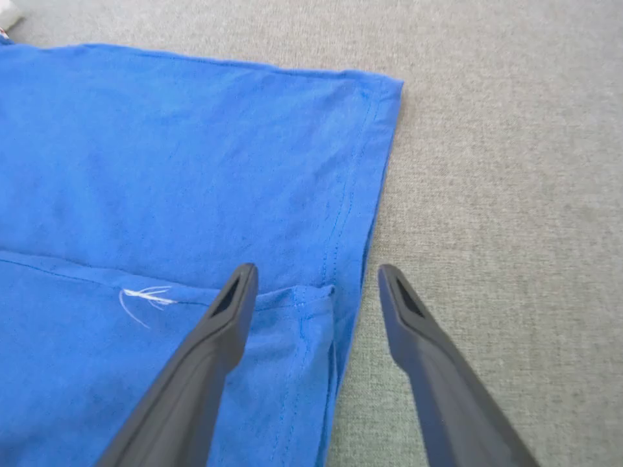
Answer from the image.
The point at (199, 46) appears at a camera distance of 21.9 centimetres.
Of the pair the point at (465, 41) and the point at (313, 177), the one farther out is the point at (465, 41).
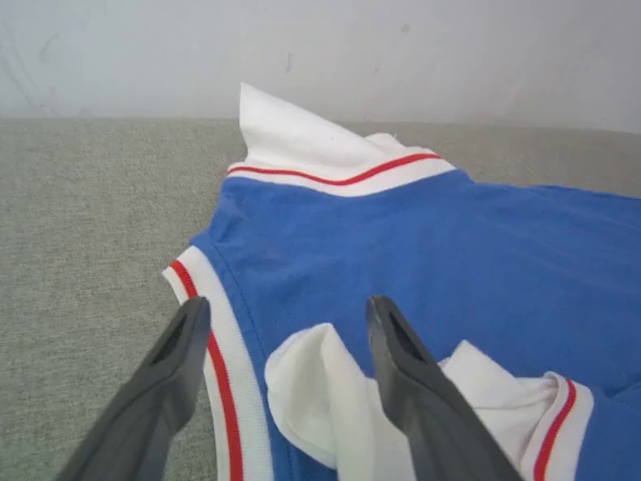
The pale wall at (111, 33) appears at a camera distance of 35.7 centimetres.
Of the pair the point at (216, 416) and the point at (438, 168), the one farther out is the point at (438, 168).
